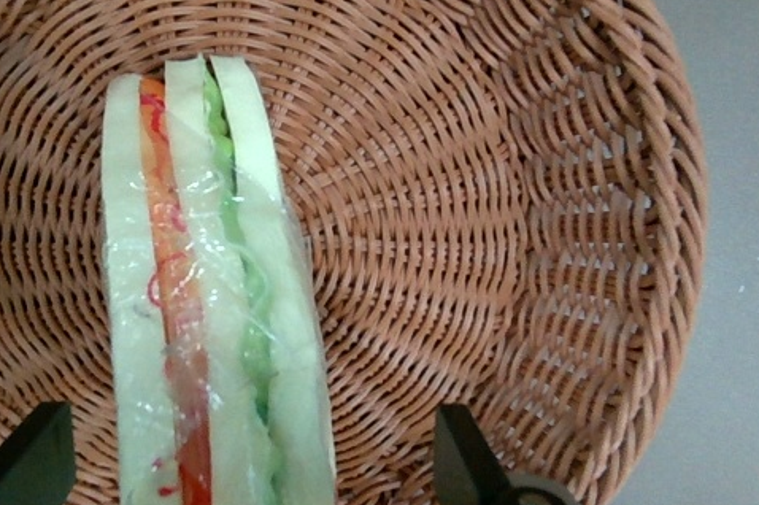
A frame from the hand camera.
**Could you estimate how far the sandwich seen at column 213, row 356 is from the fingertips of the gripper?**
approx 0.031 m

